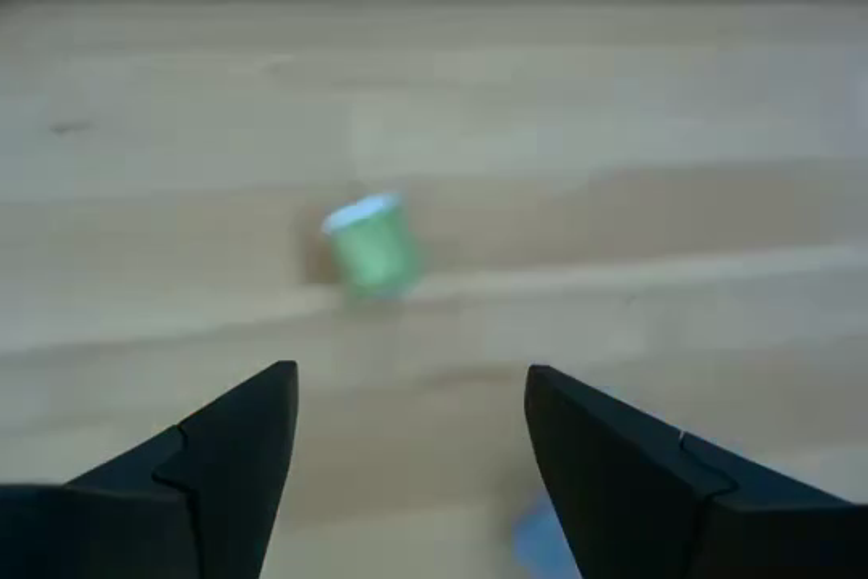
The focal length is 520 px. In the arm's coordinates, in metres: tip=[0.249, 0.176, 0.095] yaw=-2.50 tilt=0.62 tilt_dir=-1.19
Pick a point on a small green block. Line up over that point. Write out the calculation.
Small green block: pixel (370, 251)
Spot straight below the gripper: (339, 406)
Gap right in the picture: about 0.007 m
Gap up in the picture: about 0.057 m
Picture right, in the arm's axes = (cos(yaw), sin(yaw)) = (cos(-2.50), sin(-2.50)) = (-0.801, -0.598)
Picture up, in the arm's axes = (-sin(yaw), cos(yaw)) = (0.598, -0.801)
Move = gap right * picture right + gap up * picture up = 0.007 * (-0.801, -0.598) + 0.057 * (0.598, -0.801) = (0.028, -0.050) m
Target = tip + move = (0.249, 0.176) + (0.028, -0.050) = (0.277, 0.126) m
Length of the move = sqrt(0.028^2 + (-0.050)^2) = 0.057 m
Lined up to begin with (within 0.02 m)? 0.057 >= 0.02, so no
